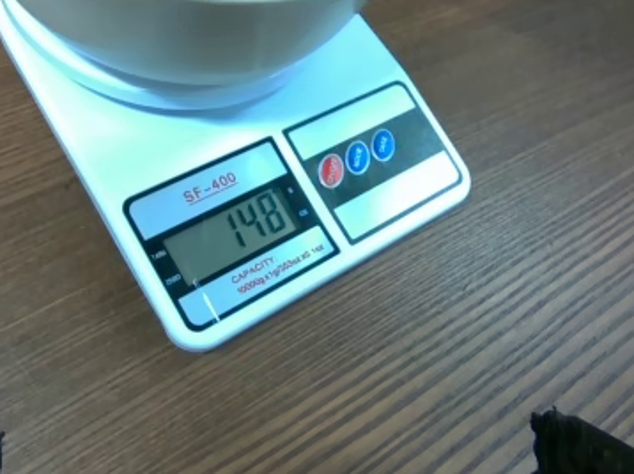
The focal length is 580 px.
How wide is the display @ (252, 221), so I know how far to open the claw (centimetres)? Reply in plain English.
Answer: The true width of the display @ (252, 221) is 2.0cm.
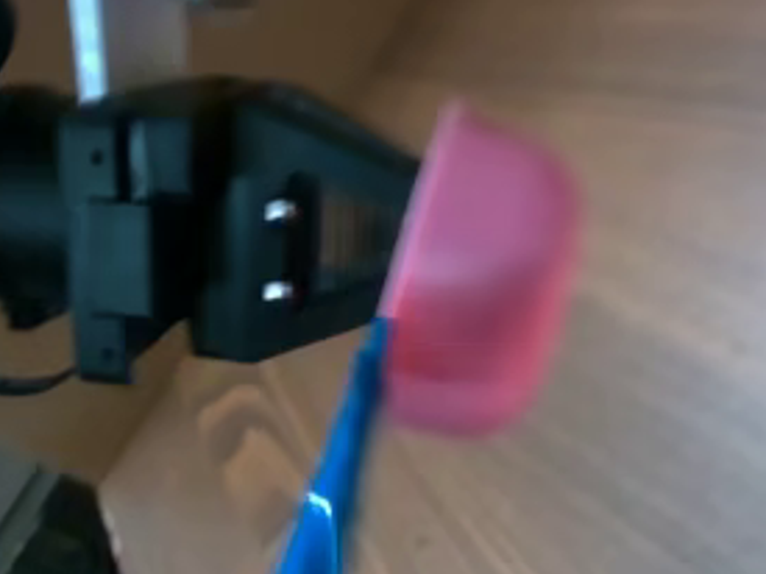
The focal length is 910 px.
How wide is the pink scoop @ (488, 229), so I know how far to open the claw (centimetres)? Reply in plain English.
Answer: The true width of the pink scoop @ (488, 229) is 4.0cm.
